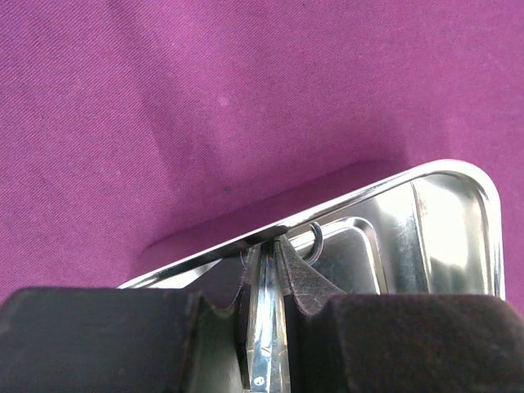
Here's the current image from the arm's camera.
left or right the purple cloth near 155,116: left
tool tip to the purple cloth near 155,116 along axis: 0.9 in
